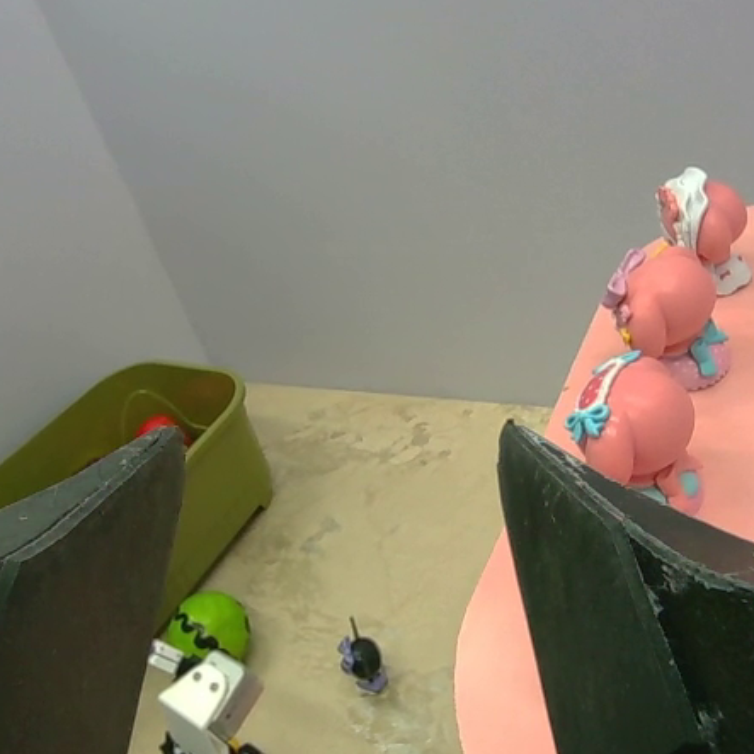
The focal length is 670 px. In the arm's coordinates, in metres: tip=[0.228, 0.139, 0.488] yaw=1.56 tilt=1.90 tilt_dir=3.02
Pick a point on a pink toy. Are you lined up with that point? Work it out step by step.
Pink toy: pixel (702, 213)
Going straight down, the gripper lands at: (459, 734)
Offset right in the image ≈ 0.159 m
Offset up in the image ≈ 0.186 m
Image right, in the arm's axes = (cos(yaw), sin(yaw)) = (cos(1.56), sin(1.56)) = (0.011, 1.000)
Image up, in the arm's axes = (-sin(yaw), cos(yaw)) = (-1.000, 0.011)
Move = offset right × image right + offset up × image up = 0.159 × (0.011, 1.000) + 0.186 × (-1.000, 0.011) = (-0.184, 0.161) m
New position = tip + move = (0.228, 0.139) + (-0.184, 0.161) = (0.044, 0.300) m
Distance to move = √((-0.184)² + 0.161²) = 0.244 m
Lined up (within 0.02 m)? 0.244 ≥ 0.02, so no
